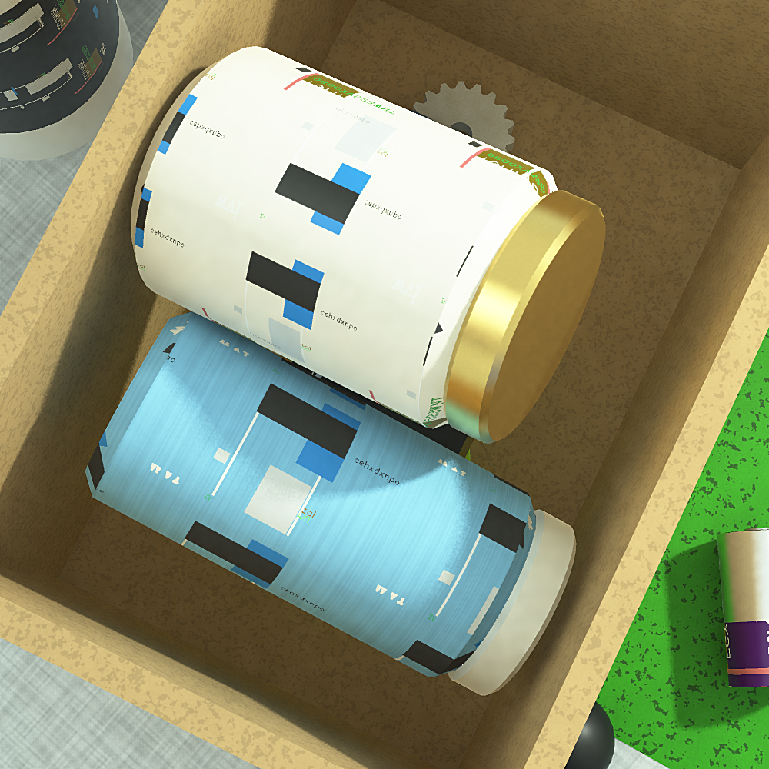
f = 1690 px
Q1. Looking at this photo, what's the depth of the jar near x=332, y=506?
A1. 20.3 in

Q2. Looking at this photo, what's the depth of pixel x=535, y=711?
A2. 19.9 in

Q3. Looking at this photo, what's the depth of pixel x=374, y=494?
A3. 20.4 in

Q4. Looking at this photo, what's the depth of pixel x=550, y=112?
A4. 28.3 in

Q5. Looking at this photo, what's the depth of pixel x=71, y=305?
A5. 20.2 in

